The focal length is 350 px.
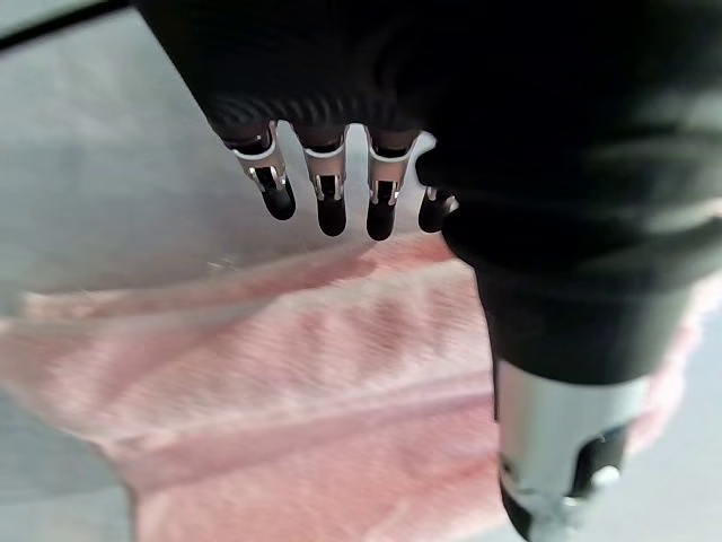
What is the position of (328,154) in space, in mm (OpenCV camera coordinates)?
(-16, -55, 143)

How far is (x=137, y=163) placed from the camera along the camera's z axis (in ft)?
0.65

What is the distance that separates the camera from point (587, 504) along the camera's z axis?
8.7 cm

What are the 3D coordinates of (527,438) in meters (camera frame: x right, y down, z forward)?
(0.037, 0.034, 0.083)

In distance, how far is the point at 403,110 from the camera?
0.07m

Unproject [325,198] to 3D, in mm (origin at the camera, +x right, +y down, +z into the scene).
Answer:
(-20, -45, 169)

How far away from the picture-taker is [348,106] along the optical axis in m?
0.08

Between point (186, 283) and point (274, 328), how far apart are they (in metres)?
0.10

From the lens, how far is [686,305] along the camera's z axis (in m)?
0.06

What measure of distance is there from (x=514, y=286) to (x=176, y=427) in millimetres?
211

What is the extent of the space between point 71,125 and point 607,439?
0.26m

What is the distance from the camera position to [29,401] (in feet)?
0.62

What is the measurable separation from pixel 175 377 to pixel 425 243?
0.526 ft

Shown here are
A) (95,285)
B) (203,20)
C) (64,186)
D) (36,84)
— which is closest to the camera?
(203,20)

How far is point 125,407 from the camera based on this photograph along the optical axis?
191 millimetres

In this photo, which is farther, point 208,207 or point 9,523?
point 9,523

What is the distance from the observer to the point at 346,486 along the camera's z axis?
250 millimetres

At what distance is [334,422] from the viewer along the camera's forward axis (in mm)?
237

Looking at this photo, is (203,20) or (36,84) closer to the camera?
(203,20)

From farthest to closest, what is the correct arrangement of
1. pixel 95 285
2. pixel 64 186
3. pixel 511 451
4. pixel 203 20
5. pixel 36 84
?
pixel 95 285 > pixel 64 186 > pixel 36 84 > pixel 511 451 > pixel 203 20

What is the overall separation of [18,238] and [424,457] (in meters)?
0.29

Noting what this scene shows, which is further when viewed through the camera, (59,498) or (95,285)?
(59,498)
